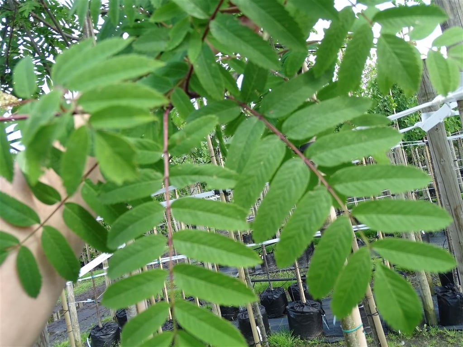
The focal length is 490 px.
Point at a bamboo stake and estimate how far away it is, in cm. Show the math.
Location: (94, 289)
Opposite edges: (86, 243), (101, 326)
Size in pixels = √((101 - 86)² + (326 - 243)²) = 84 px
Actual size ≈ 79.2 cm
Depth = focal length · actual size / size in pixels = 490 · 79.2 / 84 = 462.0 cm
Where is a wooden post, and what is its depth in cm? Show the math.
Location: (107, 282)
Opposite edges: (104, 260), (113, 316)
Size in pixels = √((113 - 104)² + (316 - 260)²) = 57 px
Actual size ≈ 57.3 cm
Depth = focal length · actual size / size in pixels = 490 · 57.3 / 57 = 492.6 cm
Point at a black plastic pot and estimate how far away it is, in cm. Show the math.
Location: (305, 319)
Opposite edges: (294, 301), (317, 337)
Size in pixels = √((317 - 294)² + (337 - 301)²) = 43 px
Actual size ≈ 36.1 cm
Depth = focal length · actual size / size in pixels = 490 · 36.1 / 43 = 411.4 cm
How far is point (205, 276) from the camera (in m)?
1.535
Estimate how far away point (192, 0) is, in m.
1.578
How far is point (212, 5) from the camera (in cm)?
158.7
